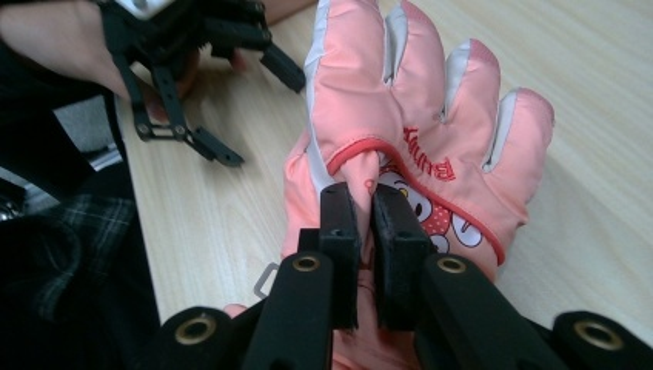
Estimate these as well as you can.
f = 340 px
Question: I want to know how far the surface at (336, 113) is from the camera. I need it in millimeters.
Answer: The camera is 101 mm from the surface at (336, 113).

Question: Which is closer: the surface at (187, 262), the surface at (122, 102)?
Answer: Pretty sure it's the surface at (187, 262).

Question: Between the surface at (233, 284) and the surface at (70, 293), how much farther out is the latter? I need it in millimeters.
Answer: Depth difference is 79 mm.

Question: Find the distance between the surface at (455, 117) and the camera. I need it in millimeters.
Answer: Looks like 138 mm.

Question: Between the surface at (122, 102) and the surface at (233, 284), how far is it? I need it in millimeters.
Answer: It comes to 229 mm.

